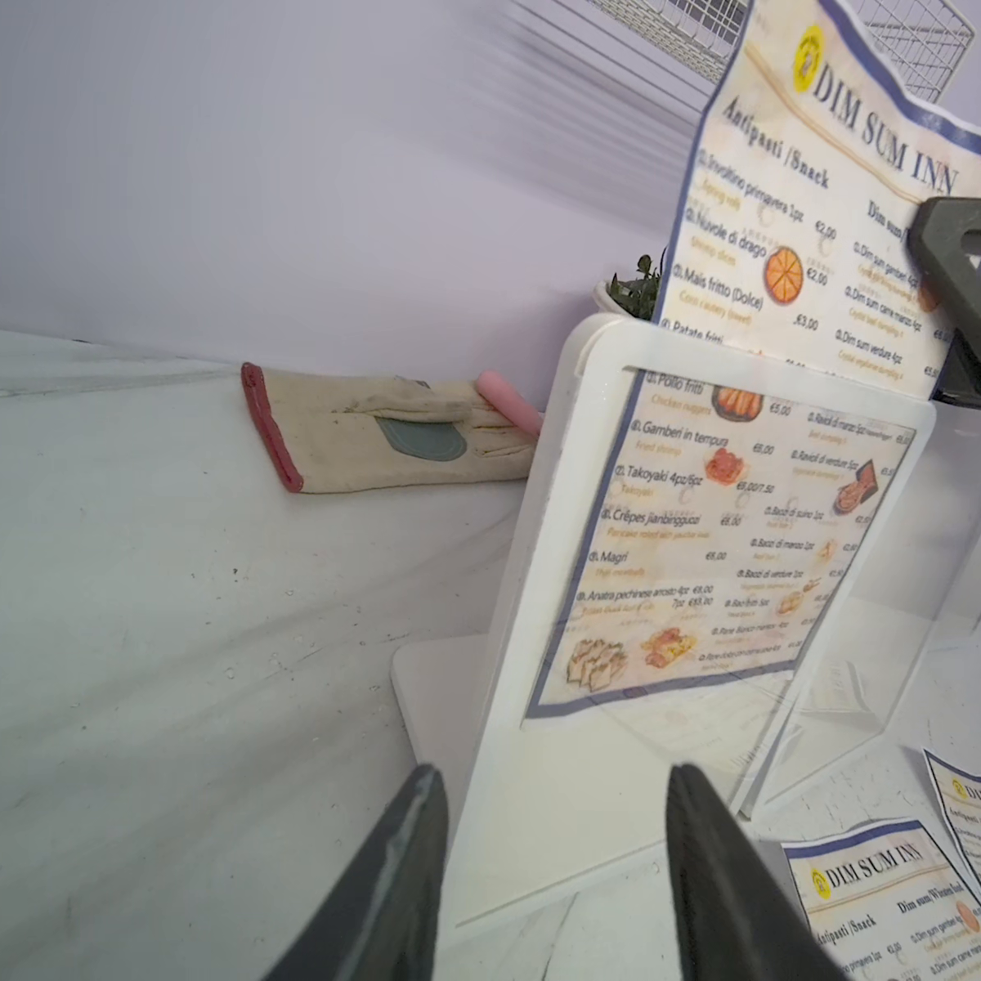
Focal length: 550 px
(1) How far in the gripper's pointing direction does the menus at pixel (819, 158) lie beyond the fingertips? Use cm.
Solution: Looks like 11.0 cm.
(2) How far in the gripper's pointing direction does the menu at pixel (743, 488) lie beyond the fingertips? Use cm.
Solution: Looks like 9.5 cm.
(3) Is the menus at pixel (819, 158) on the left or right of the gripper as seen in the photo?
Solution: Should be right.
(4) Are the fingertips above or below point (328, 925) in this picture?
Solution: In the picture, the fingertips are above point (328, 925).
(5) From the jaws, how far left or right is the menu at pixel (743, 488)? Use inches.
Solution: My estimate is 2.3 in to the right.
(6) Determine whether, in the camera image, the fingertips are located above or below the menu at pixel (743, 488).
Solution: In the camera image, the fingertips are below the menu at pixel (743, 488).
